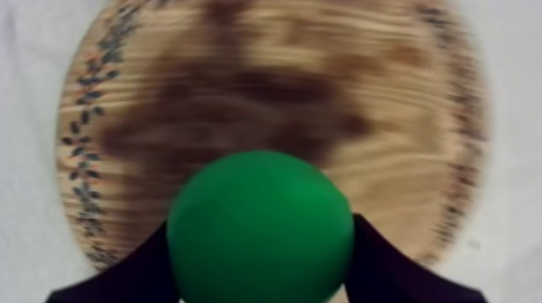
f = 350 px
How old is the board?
Can't tell from the photo.
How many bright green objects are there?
There is one bright green object.
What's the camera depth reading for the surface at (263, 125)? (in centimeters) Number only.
21.3
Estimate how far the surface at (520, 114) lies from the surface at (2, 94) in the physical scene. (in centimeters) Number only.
39.4
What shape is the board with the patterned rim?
It is round.
